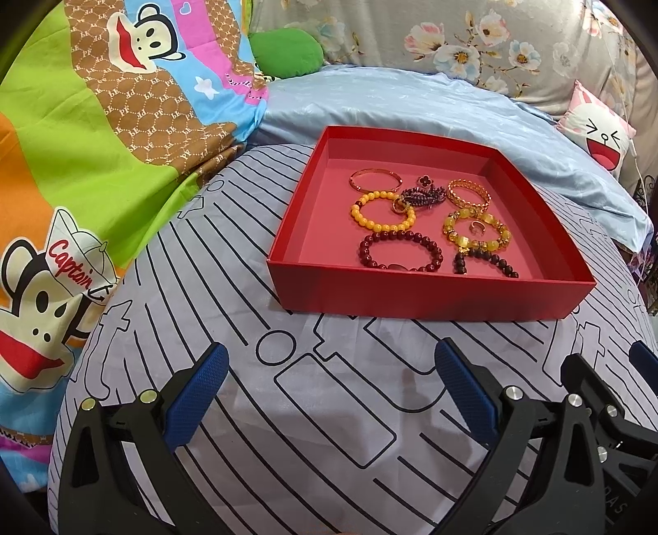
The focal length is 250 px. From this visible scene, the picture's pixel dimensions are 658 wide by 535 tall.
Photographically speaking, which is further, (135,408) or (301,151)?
(301,151)

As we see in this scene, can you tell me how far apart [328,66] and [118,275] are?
3.756 ft

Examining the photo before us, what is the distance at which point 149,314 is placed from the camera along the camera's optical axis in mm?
167

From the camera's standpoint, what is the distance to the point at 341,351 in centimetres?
15.2

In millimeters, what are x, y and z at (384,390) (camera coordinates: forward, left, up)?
(134, -32, -72)

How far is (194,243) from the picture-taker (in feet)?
0.725

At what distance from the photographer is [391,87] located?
1.939ft

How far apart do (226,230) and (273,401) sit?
0.545ft

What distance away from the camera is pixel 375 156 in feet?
1.023

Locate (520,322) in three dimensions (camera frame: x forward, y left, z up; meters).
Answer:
(0.153, -0.149, -0.043)

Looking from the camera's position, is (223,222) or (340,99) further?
(340,99)

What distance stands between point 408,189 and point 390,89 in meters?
0.532

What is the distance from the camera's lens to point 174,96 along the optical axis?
0.951 feet

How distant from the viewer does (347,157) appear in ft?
1.044

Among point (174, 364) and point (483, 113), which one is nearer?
point (174, 364)

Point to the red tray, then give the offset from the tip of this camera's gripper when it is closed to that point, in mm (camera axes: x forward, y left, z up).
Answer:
[411, 292], offset (8, -47, 21)

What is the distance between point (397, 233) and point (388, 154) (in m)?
0.154

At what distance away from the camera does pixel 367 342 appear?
6.11 inches
